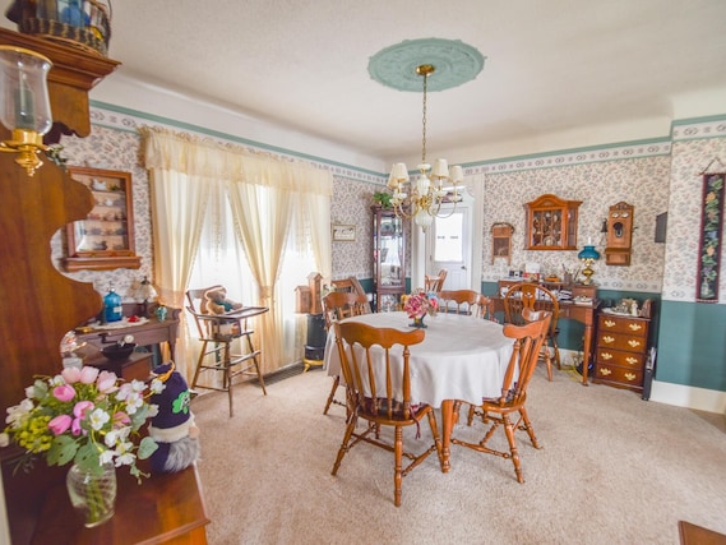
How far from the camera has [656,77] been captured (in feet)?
8.95

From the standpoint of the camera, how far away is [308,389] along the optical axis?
11.7ft

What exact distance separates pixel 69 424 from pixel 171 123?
9.87 feet

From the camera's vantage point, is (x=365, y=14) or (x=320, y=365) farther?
(x=320, y=365)

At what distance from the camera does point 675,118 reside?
315 cm

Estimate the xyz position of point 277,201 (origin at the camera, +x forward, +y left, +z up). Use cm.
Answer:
(396, 93, 78)

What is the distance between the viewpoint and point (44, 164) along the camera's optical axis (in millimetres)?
981

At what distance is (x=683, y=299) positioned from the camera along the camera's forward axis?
125 inches

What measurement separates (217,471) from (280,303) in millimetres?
2041

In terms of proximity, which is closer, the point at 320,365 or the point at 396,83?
the point at 396,83

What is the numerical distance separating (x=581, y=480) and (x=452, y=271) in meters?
3.20

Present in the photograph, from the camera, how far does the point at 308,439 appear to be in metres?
2.65

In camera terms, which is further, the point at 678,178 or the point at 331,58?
the point at 678,178

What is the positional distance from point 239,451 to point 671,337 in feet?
12.6

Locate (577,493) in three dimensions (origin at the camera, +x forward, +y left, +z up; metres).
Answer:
(2.04, -1.24, -1.27)

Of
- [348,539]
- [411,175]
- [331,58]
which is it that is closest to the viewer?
[348,539]

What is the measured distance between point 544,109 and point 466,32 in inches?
64.5

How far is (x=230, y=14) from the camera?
2.04 m

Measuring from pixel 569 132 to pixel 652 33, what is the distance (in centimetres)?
202

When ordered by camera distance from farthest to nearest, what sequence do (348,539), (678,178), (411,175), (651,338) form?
(411,175) > (651,338) > (678,178) > (348,539)

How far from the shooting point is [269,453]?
2479 mm

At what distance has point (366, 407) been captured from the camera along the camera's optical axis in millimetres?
2121

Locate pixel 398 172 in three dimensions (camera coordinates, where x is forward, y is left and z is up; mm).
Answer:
(2848, -287, 792)
